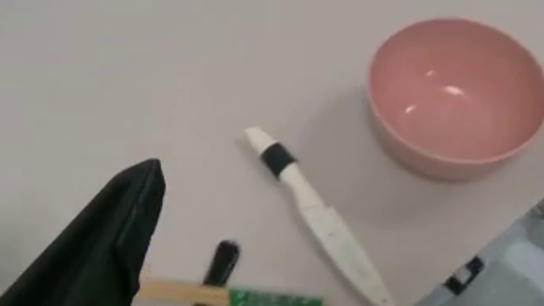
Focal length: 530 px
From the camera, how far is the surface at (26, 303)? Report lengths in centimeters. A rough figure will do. 9 cm.
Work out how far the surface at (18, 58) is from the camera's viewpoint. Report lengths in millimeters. 580 mm.
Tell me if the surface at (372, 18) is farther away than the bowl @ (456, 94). Yes.
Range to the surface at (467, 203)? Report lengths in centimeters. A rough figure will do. 44 cm.
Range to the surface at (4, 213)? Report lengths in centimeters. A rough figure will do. 48 cm.
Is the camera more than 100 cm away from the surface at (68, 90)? No.
